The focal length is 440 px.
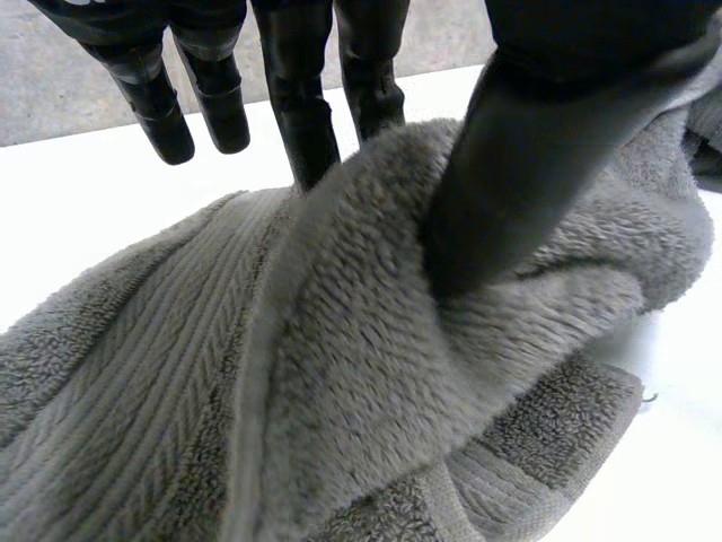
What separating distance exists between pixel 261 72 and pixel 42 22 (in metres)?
0.29

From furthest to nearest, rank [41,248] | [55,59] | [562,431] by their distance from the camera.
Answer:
1. [55,59]
2. [41,248]
3. [562,431]

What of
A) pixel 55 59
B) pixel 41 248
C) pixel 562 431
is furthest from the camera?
pixel 55 59

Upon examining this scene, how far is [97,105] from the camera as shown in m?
0.61

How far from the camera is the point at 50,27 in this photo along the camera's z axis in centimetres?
55.3

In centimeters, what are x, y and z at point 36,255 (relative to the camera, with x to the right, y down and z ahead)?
(-25.9, -1.5, 35.0)

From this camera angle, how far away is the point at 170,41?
628 millimetres

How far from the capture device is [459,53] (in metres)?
0.91

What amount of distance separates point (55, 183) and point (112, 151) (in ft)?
0.33

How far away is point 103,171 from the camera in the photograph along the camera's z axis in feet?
1.60

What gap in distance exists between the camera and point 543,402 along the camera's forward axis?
144 millimetres

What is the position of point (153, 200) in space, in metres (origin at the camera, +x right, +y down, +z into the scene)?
(-0.203, -0.073, 0.430)

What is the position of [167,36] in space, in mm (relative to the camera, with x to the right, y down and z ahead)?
(-276, -338, 623)

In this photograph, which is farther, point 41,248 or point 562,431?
point 41,248

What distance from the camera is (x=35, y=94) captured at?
1.879ft

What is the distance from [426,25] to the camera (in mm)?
840

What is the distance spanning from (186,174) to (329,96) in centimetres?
36.5

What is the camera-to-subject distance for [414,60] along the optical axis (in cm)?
85.7

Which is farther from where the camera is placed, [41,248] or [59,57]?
[59,57]

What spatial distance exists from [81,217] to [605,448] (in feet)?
1.44

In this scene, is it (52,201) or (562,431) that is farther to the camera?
(52,201)

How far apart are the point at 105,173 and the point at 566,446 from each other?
515 mm

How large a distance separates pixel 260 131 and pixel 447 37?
498mm
